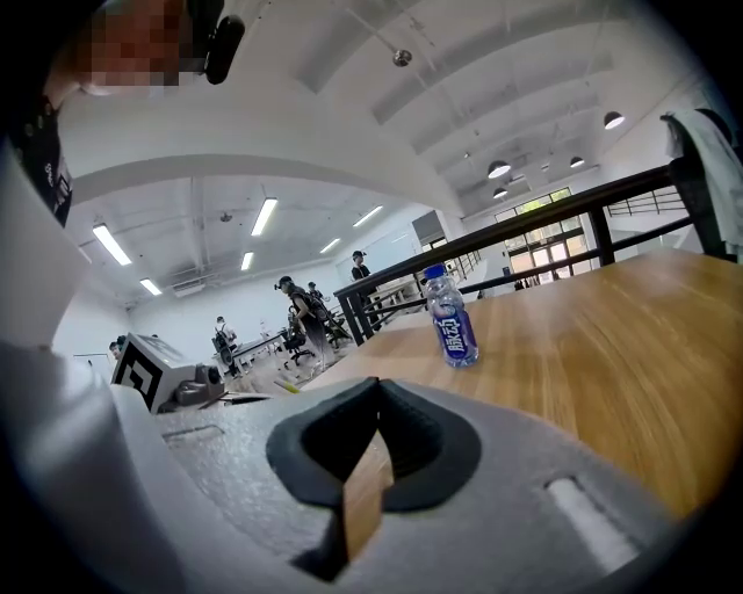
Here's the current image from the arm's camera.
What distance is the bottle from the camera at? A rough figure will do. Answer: 12 in.
